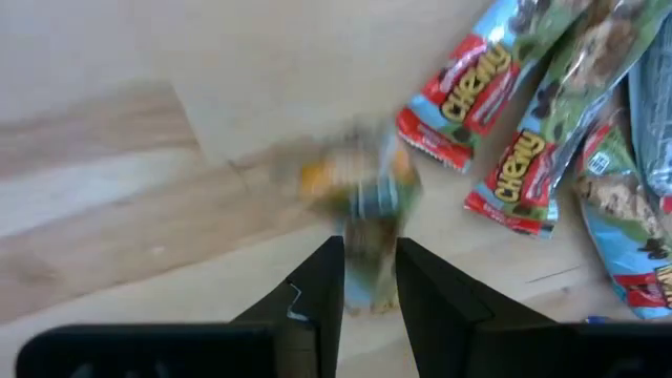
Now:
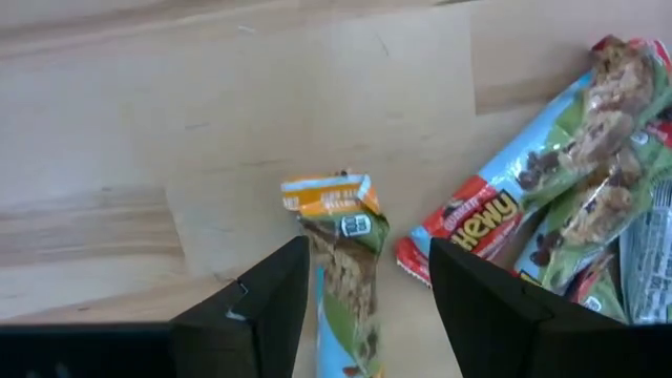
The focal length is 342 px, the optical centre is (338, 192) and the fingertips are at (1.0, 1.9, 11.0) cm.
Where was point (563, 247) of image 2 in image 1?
[563, 95]
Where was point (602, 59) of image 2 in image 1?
out of view
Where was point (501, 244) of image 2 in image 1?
[499, 99]
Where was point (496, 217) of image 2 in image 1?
[490, 70]
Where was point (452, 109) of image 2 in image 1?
out of view
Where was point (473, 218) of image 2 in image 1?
[467, 75]
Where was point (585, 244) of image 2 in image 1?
[587, 90]
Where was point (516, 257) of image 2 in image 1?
[518, 119]
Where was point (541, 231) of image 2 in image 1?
[542, 86]
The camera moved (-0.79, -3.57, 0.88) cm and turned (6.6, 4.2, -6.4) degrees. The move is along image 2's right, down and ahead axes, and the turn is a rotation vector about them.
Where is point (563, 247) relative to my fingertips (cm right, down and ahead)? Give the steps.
In image 1: (563, 95)
Lens distortion: small
With the camera's turn undone = (563, 95) rotated by (-6.6, -4.2, 6.4) degrees = (531, 162)
Parallax in y = 162 − 247 = -85 px
Pixels from centre = 162 − 192 = -30 px
Depth = (focal length × move down − pixels from centre × move ahead) ÷ parallax = (342 × (-3.57) − (-30) × 0.88) ÷ (-85) = (-1220.94 − (-26.4)) ÷ (-85) = -1194.54 ÷ (-85) = 14.1 cm
Right of the camera = (x − centre x) × depth ÷ focal length = (563 − 338) × 14.1 ÷ 342 = 9.3 cm
Down from the camera = (y − centre y) × depth ÷ focal length = (247 − 192) × 14.1 ÷ 342 = 2.3 cm
From the fingertips = (right, down, depth) − fingertips = (9.3, 2.3, 14.1) − (1.0, 1.9, 11.0) = (8.3, 0.4, 3.1) cm
Is that point where the fingertips would close? no
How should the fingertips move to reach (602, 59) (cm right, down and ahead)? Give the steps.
In image 1: out of view, so can't triangulate
Depth ≈ 12.8 cm
Right of the camera ≈ 10.0 cm
Down from the camera ≈ -5.1 cm
From the fingertips = (right, down, depth) − fingertips = (10.0, -5.1, 12.8) − (1.0, 1.9, 11.0) = (9.0, -7.0, 1.8) cm
Is that point where the fingertips would close? no
